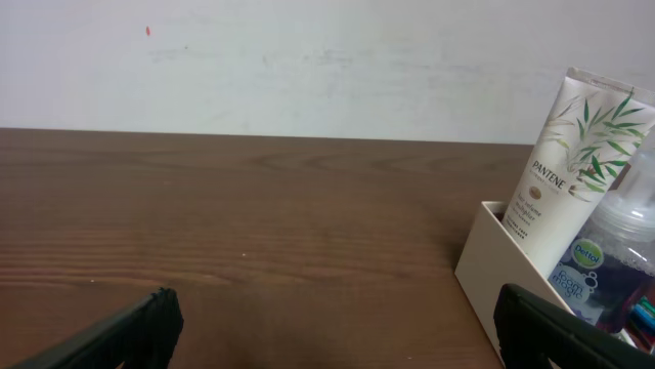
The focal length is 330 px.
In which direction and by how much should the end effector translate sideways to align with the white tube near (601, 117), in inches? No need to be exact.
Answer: From here, 7 inches right.
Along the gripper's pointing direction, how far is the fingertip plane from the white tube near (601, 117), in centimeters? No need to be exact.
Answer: It's 14 centimeters.
